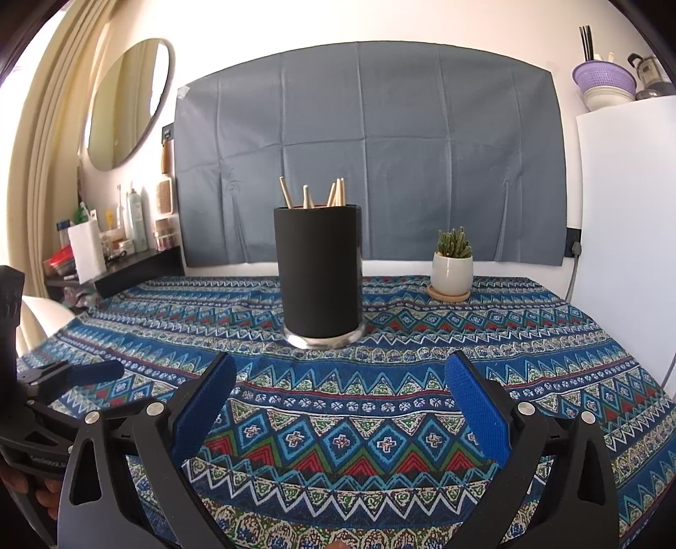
Distance of the patterned blue tablecloth at (528,351) relative to the black cylindrical utensil holder at (319,270)?
278 mm.
How far away from the viewer does the black cylindrical utensil holder at (319,270) sit?
282 mm.
The small potted succulent at (453,266) vs the spot at pixel (303,210): how much deeper into the scene is the first?
138 mm.
In this picture, how far from the camera is the spot at pixel (411,273)?
643 mm.
